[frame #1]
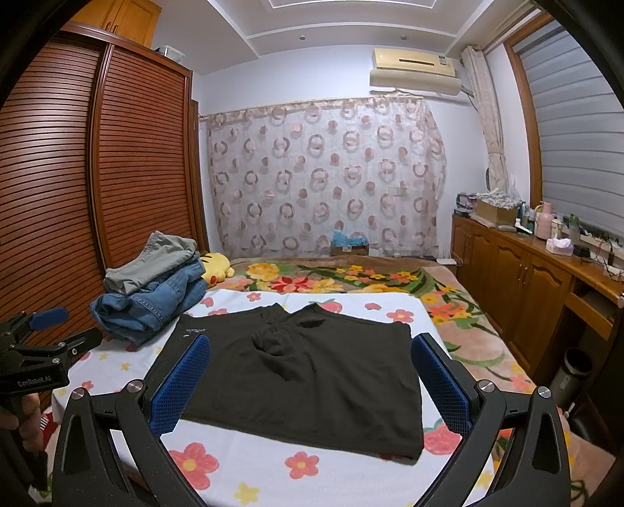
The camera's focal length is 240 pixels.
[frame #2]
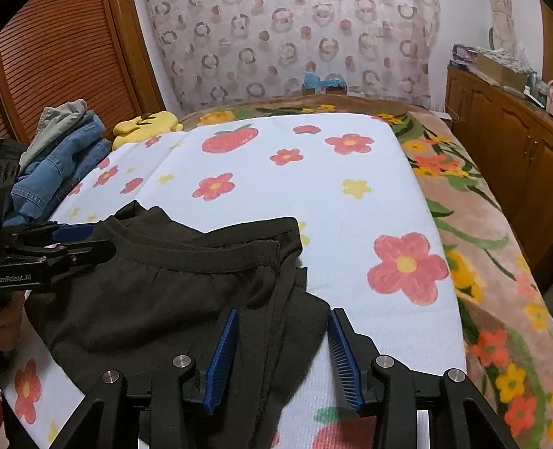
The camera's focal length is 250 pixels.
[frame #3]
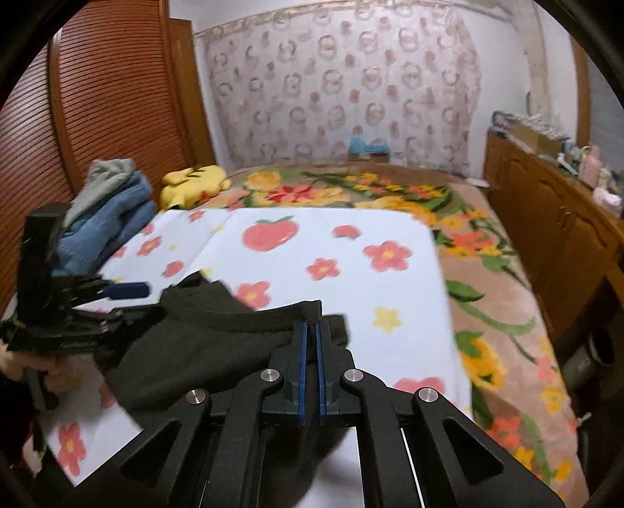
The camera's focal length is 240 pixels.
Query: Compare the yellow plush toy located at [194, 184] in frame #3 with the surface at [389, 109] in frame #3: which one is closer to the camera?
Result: The yellow plush toy located at [194, 184] in frame #3
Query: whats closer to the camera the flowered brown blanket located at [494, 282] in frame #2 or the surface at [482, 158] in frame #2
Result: The flowered brown blanket located at [494, 282] in frame #2
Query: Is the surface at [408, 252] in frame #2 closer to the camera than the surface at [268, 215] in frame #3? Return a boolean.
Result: True
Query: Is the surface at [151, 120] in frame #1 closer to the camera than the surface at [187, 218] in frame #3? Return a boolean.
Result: False
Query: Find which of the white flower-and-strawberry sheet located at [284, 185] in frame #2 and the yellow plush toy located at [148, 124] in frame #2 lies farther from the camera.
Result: The yellow plush toy
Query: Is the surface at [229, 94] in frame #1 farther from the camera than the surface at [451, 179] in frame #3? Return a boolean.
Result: True
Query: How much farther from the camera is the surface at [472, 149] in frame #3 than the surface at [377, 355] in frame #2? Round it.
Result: 136 centimeters
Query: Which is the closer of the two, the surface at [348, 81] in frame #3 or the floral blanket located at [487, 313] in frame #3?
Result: The floral blanket located at [487, 313] in frame #3
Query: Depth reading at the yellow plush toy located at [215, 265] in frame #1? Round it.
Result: Approximately 126 centimeters
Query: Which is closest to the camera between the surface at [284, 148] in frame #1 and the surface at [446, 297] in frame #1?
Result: The surface at [446, 297] in frame #1
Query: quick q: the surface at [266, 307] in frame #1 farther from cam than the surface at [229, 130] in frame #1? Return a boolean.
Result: False
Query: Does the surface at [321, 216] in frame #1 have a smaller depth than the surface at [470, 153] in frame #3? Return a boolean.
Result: False
